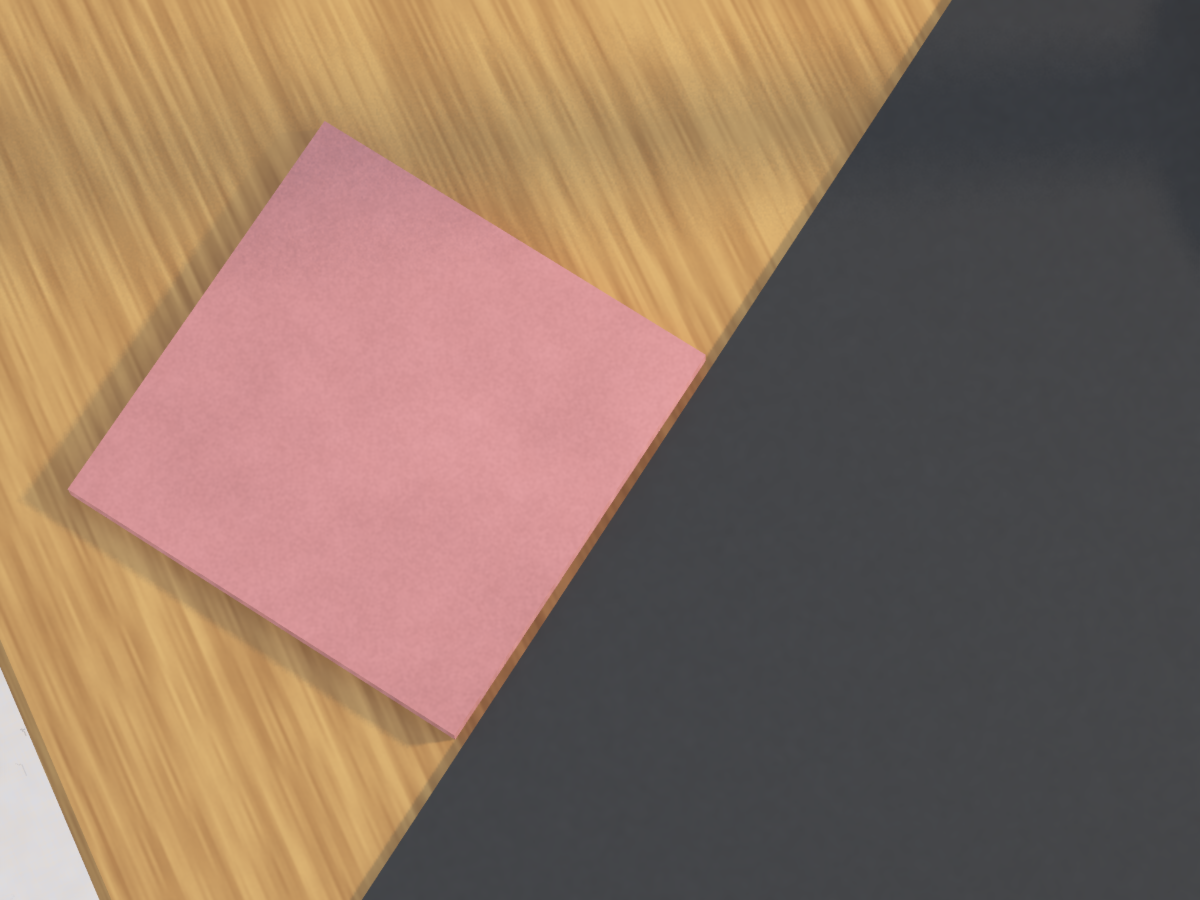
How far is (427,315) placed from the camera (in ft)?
2.226

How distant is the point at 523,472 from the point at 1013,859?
10.7 cm

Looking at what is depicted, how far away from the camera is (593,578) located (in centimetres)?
67.0

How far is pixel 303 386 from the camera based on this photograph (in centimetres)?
67.5

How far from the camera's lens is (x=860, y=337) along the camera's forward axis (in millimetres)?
680

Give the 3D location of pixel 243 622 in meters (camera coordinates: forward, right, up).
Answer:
(0.669, -0.061, -0.030)

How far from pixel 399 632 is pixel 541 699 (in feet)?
0.088

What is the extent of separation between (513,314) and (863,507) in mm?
70

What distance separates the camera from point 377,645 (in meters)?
0.664

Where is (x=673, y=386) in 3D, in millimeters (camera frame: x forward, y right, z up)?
(675, 13, 11)

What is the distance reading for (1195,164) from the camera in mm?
688

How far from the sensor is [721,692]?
664mm

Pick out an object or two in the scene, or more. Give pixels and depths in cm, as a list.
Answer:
- tile [388, 428]: 67.3 cm

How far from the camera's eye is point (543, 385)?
26.59 inches

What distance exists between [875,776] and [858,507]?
4.7cm
